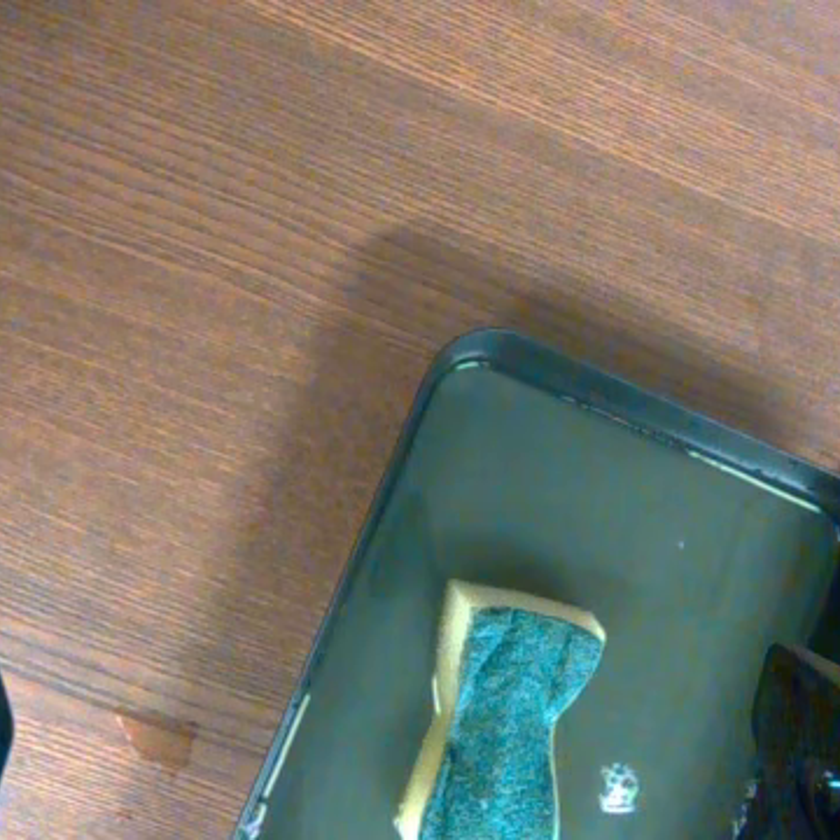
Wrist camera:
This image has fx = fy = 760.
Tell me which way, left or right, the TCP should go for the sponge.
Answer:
right
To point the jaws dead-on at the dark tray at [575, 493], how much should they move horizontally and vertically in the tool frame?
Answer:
7.3cm to the right, 8.2cm down
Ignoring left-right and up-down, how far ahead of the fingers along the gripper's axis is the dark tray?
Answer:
18.1cm
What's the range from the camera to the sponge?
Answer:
26.1cm
